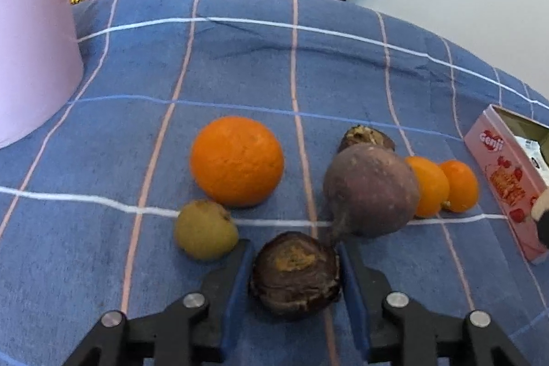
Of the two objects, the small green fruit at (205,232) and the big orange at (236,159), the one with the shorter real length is the small green fruit.
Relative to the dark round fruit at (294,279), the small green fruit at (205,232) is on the left in the image.
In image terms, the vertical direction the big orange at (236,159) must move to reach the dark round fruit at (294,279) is down.
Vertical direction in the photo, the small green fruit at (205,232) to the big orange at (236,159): up.
